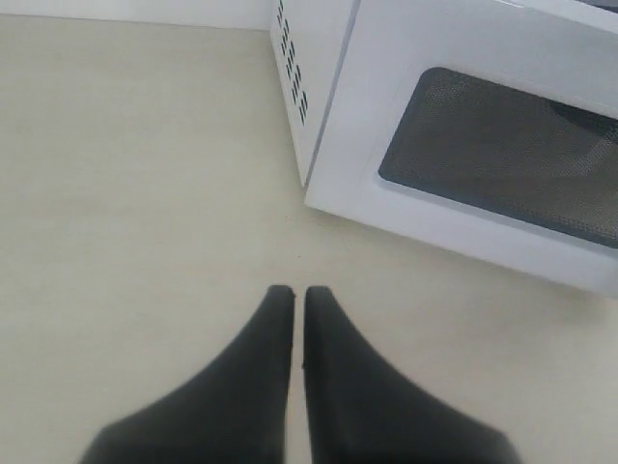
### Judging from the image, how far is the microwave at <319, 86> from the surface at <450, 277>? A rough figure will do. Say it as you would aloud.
twenty-two centimetres

